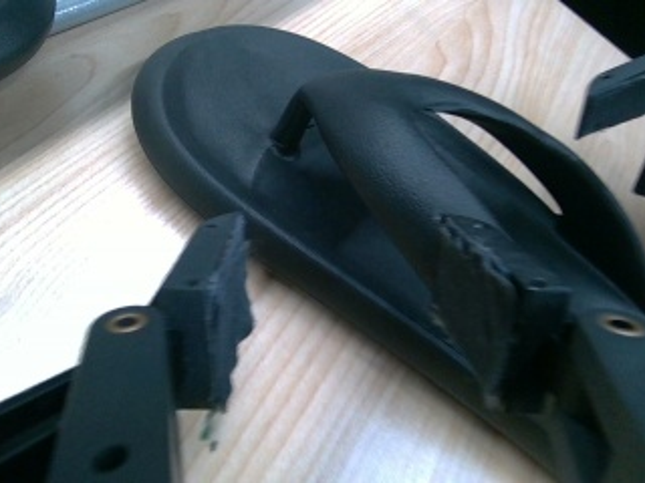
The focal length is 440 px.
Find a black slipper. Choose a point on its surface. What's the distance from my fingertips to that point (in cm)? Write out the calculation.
Where the fingertips would meet: pixel (337, 249), depth ≈ 11.2 cm
Black slipper: pixel (303, 139), depth ≈ 15.9 cm
Forward = object depth - fingertip depth = 15.9 - 11.2 = 4.7 cm
Right of the fingertips ≈ -0.8 cm
Down from the fingertips ≈ -3.9 cm
Straight-line distance = sqrt(forward^2 + right^2 + down^2) = sqrt(4.7^2 + (-0.8)^2 + (-3.9)^2) = 6.2 cm
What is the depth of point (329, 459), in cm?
13.5
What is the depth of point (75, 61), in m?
0.169
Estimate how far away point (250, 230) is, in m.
0.139
